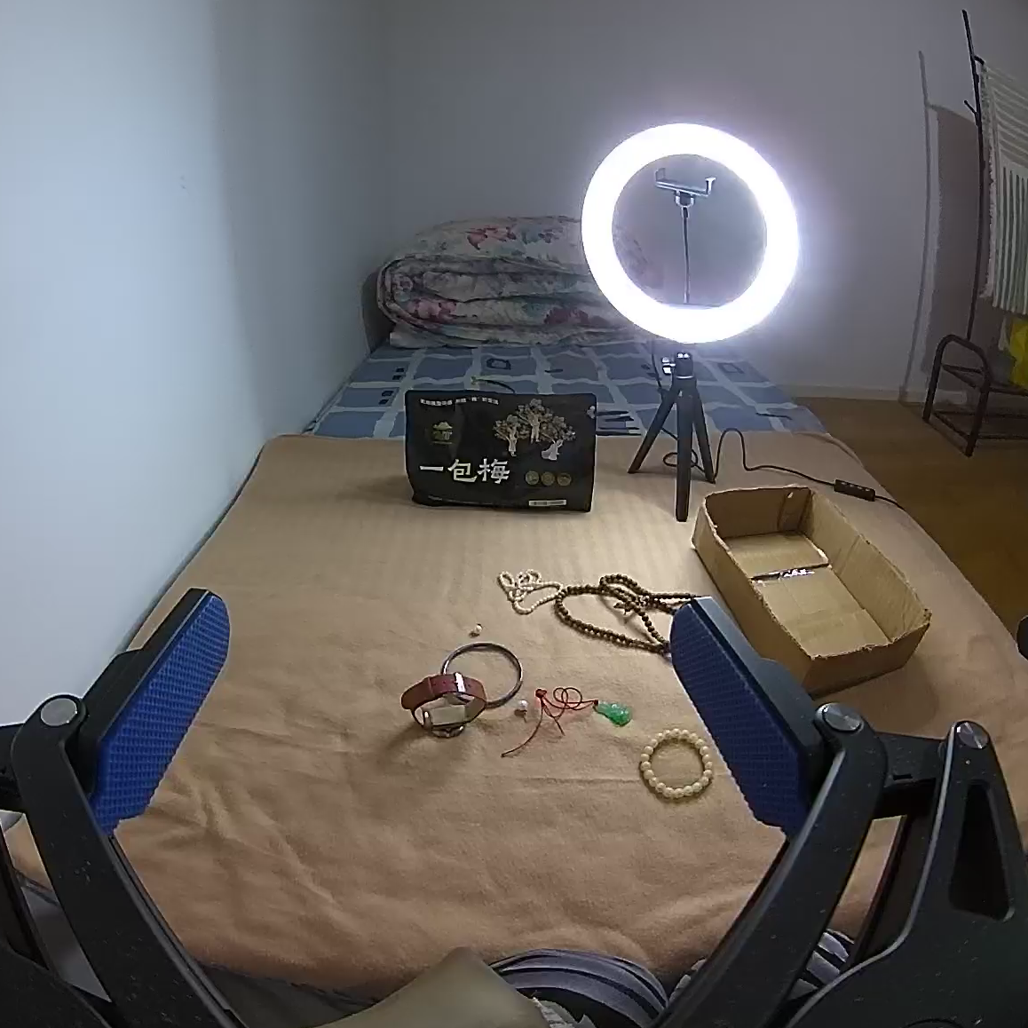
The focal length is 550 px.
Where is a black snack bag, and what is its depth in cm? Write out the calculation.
Location: (501, 462)
Edges: (404, 448), (595, 453)
Span in pixels = sqrt((595 - 404)**2 + (453 - 448)**2) = 191 px
Real span ~ 23.5 cm
Distance = focal length * real span / span in pixels = 550 * 23.5 / 191 = 67.7 cm
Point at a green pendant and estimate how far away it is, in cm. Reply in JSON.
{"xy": [612, 715], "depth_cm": 38.7}
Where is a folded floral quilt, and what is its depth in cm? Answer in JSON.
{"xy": [487, 284], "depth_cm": 135.0}
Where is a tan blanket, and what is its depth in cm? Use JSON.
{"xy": [354, 817], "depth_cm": 31.9}
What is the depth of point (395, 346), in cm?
144.8
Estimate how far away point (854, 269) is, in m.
1.592
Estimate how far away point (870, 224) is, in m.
1.497
